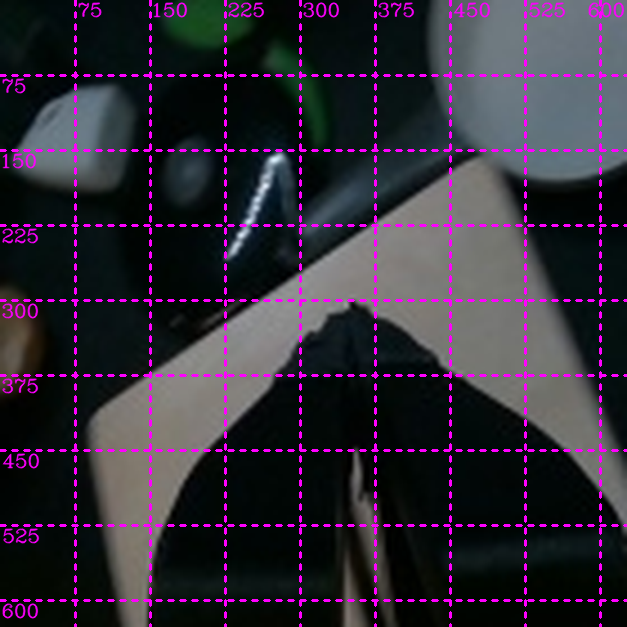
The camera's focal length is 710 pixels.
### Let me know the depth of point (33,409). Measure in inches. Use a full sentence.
Relative to the camera, point (33,409) sits at a depth of 15.7 inches.

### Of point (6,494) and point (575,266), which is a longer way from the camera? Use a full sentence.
Between point (6,494) and point (575,266), the object deeper in the scene is point (6,494).

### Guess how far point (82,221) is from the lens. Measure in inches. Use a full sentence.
Along the camera's viewing axis, point (82,221) is 16.3 inches out.

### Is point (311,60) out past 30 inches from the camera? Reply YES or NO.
NO

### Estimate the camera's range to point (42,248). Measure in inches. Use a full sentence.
In this image, the depth of point (42,248) is roughly 16.5 inches.

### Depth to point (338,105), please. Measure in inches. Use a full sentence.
Point (338,105) is at a depth of 14.4 inches.

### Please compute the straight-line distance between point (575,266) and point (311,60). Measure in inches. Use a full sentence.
The vector from point (575,266) to point (311,60) has a length of 6.3 inches.

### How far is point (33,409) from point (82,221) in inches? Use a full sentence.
The Euclidean distance from point (33,409) to point (82,221) measures 3.4 inches.

